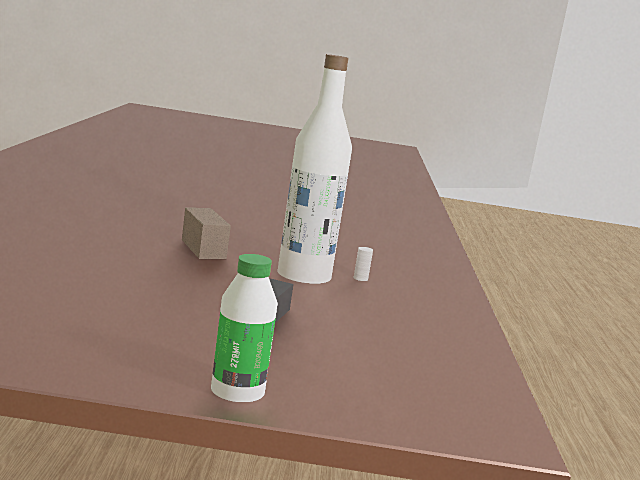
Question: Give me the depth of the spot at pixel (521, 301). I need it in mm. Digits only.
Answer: 3568

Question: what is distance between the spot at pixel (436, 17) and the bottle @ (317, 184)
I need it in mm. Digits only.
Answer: 4572

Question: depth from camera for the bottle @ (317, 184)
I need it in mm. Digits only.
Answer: 1074

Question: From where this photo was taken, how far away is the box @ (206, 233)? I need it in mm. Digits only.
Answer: 1133

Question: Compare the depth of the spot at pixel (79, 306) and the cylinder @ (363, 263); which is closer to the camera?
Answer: spot at pixel (79, 306)

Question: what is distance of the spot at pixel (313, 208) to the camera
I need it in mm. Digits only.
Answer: 1083

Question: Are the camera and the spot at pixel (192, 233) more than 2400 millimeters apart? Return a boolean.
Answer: False

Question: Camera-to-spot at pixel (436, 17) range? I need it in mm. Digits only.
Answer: 5365

